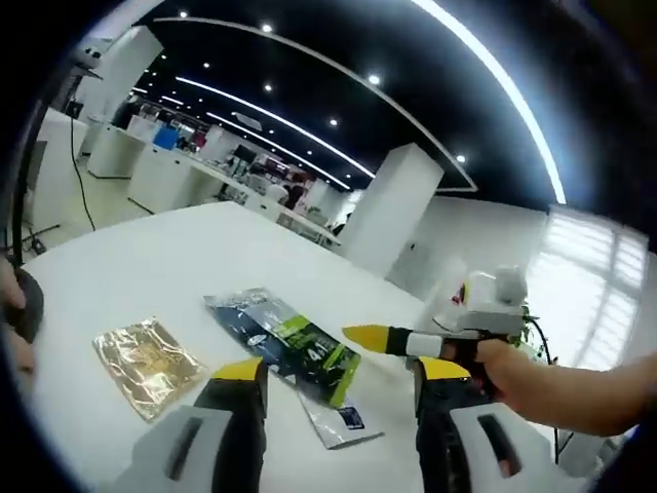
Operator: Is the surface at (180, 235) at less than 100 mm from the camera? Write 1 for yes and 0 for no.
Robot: 0
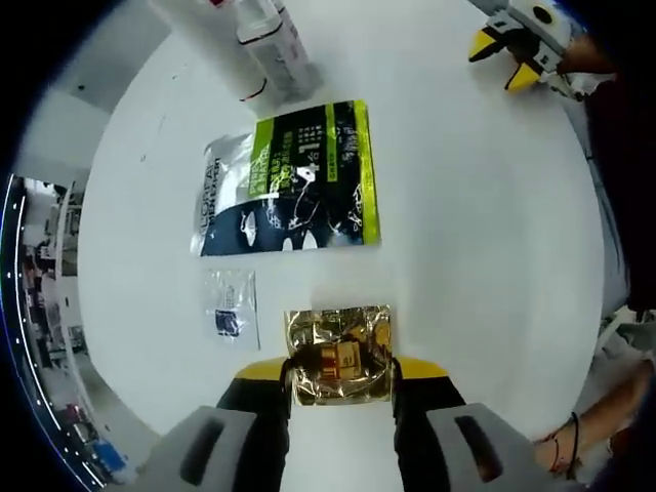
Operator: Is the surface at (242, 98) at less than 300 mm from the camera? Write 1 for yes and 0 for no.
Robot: 1
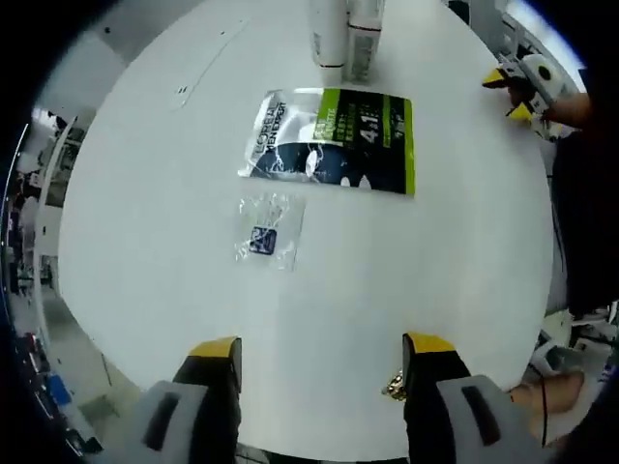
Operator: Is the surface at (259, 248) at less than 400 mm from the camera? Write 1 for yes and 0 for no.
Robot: 1
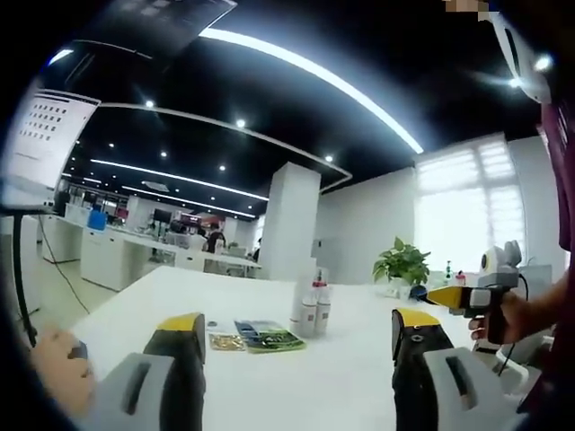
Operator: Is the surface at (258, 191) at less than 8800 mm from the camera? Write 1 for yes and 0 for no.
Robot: 1
